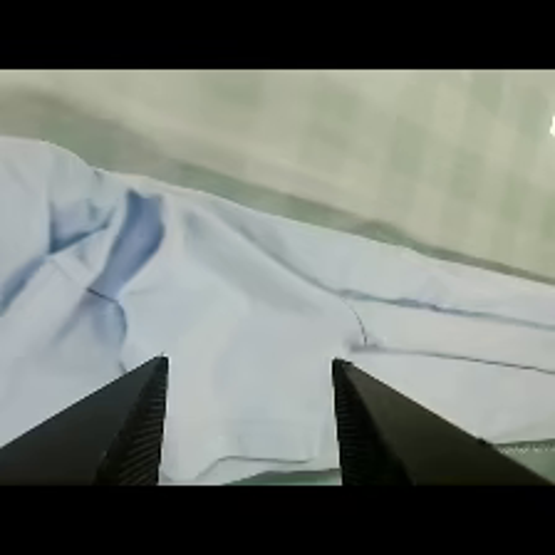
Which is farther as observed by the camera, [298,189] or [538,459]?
[538,459]

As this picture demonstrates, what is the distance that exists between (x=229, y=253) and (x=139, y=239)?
0.054 meters

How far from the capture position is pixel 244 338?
1.159 ft

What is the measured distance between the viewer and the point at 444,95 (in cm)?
43.4

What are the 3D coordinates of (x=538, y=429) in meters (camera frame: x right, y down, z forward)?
(0.279, 0.142, 0.592)

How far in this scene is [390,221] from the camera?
415 mm

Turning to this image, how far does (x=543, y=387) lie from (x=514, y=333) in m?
0.089

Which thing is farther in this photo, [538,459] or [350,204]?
[538,459]

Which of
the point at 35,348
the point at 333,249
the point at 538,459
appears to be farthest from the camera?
the point at 538,459

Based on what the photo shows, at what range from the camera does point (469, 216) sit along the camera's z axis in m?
0.472

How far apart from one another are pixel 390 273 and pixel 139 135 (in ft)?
0.695

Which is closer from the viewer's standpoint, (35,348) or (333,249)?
(35,348)

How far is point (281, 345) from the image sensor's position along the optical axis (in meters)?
0.371

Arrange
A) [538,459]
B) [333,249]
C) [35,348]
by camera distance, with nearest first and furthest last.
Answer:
[35,348] → [333,249] → [538,459]

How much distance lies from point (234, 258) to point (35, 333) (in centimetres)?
11.5

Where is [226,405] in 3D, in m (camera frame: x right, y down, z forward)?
(-0.019, 0.070, 0.351)

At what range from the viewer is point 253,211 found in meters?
0.344

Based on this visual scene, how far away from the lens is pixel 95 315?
29.5 cm

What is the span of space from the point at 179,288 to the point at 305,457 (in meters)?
0.154

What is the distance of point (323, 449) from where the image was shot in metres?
0.405

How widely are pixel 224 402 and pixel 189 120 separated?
6.33 inches

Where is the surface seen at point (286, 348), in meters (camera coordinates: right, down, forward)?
(0.017, 0.038, 0.374)

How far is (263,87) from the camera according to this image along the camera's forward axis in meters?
0.335
